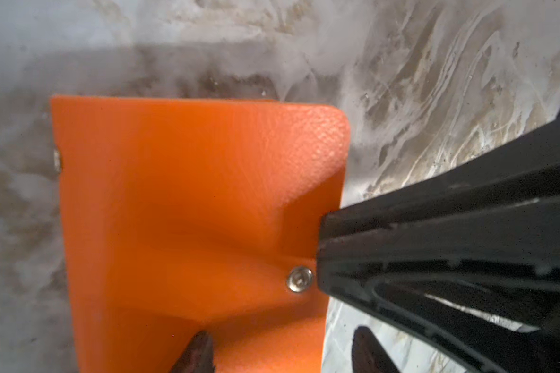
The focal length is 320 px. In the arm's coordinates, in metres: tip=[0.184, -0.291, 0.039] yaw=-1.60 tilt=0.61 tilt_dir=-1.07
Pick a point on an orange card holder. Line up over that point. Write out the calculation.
Orange card holder: pixel (197, 214)
Going straight down, the gripper lands at: (267, 339)
Offset right in the picture ≈ -0.020 m
Offset up in the picture ≈ 0.040 m
Picture right, in the arm's axes = (cos(yaw), sin(yaw)) = (cos(-1.60), sin(-1.60)) = (-0.029, -1.000)
Picture up, in the arm's axes = (-sin(yaw), cos(yaw)) = (1.000, -0.029)
Move = offset right * picture right + offset up * picture up = -0.020 * (-0.029, -1.000) + 0.040 * (1.000, -0.029) = (0.041, 0.019) m
Target = tip + move = (0.184, -0.291) + (0.041, 0.019) = (0.225, -0.272) m
Distance to move = sqrt(0.041^2 + 0.019^2) = 0.045 m
Lined up before the move (within 0.02 m)? 0.045 >= 0.02, so no
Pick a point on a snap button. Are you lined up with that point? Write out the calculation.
Snap button: pixel (300, 279)
Going straight down, the gripper lands at: (267, 339)
Offset right in the picture ≈ 0.009 m
Offset up in the picture ≈ 0.017 m
Picture right, in the arm's axes = (cos(yaw), sin(yaw)) = (cos(-1.60), sin(-1.60)) = (-0.029, -1.000)
Picture up, in the arm's axes = (-sin(yaw), cos(yaw)) = (1.000, -0.029)
Move = offset right * picture right + offset up * picture up = 0.009 * (-0.029, -1.000) + 0.017 * (1.000, -0.029) = (0.017, -0.009) m
Target = tip + move = (0.184, -0.291) + (0.017, -0.009) = (0.201, -0.300) m
Distance to move = sqrt(0.017^2 + (-0.009)^2) = 0.019 m
Lined up (within 0.02 m)? 0.019 < 0.02, so yes
